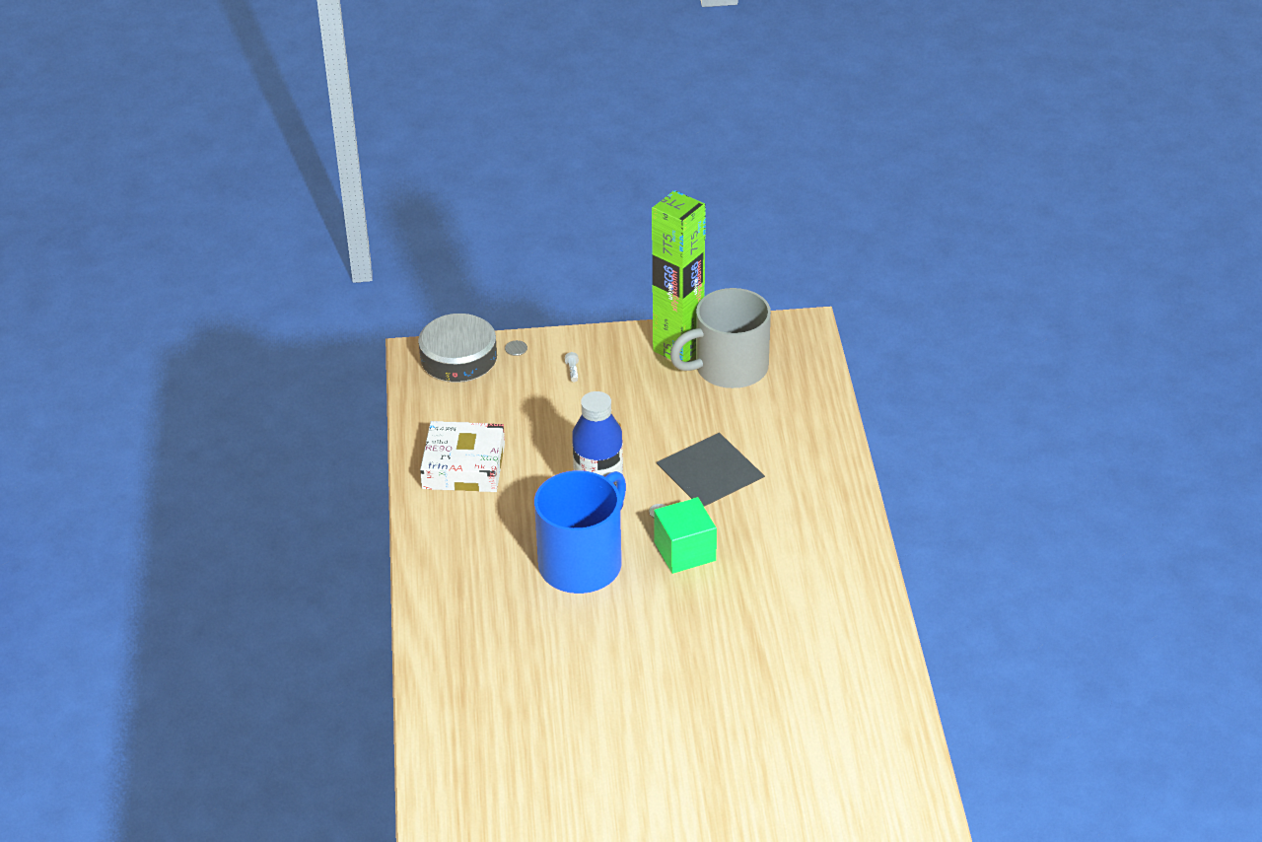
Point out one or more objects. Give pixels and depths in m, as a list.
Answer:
- box (676, 270): 2.324 m

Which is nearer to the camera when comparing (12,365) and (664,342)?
(664,342)

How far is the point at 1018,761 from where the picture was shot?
3103 mm

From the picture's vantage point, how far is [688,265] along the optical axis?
2.323 m

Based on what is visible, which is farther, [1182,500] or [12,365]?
[12,365]

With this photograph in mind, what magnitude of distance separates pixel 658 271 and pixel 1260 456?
1.593 m

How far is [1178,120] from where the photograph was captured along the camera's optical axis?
4.282 metres

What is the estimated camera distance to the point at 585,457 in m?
2.177

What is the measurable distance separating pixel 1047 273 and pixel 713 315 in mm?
1672

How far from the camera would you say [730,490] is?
2.256 m

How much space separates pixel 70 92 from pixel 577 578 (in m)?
2.647

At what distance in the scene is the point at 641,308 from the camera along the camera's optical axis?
12.707 feet

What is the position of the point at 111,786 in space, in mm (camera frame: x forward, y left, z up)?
(3093, 736, -518)

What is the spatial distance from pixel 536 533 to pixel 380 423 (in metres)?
1.550

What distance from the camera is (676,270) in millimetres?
2324

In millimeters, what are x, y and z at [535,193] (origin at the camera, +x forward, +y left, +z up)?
(4132, 180, 431)

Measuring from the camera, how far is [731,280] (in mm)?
3928

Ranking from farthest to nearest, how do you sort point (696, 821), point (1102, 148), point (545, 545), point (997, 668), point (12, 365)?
point (1102, 148) > point (12, 365) > point (997, 668) > point (545, 545) > point (696, 821)
